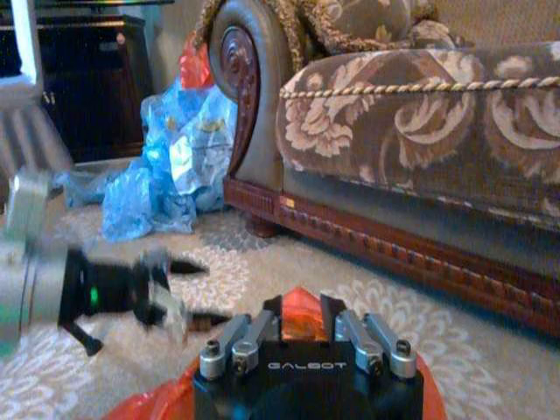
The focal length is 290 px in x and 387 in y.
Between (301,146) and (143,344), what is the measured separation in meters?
0.534

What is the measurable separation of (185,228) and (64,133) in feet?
4.579

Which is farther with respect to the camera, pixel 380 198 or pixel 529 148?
pixel 380 198

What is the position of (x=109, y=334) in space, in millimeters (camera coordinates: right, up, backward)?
(-436, -225, -716)

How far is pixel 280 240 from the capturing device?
1034 millimetres

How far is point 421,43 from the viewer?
3.153ft

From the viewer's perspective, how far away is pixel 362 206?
0.760 metres

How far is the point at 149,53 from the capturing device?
7.021 feet

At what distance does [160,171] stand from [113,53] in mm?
1136

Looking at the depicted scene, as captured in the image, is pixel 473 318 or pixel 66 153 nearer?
pixel 473 318

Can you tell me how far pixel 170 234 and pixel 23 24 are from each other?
41.51 inches

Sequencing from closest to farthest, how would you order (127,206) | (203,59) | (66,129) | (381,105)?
(381,105), (127,206), (203,59), (66,129)

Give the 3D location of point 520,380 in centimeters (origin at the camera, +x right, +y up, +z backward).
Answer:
(48.9, -25.4, -58.2)

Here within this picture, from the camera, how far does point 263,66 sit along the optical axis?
828mm

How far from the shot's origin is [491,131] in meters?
0.487

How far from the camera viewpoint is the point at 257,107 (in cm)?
88.1

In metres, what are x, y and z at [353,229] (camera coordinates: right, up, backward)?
(0.194, -0.029, -0.785)

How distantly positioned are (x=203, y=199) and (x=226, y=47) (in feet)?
1.562

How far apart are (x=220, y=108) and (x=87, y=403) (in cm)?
83.3

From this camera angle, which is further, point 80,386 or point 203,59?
point 203,59

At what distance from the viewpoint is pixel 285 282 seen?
861 mm

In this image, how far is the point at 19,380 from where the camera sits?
618 millimetres

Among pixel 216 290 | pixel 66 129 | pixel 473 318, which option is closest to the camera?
pixel 473 318
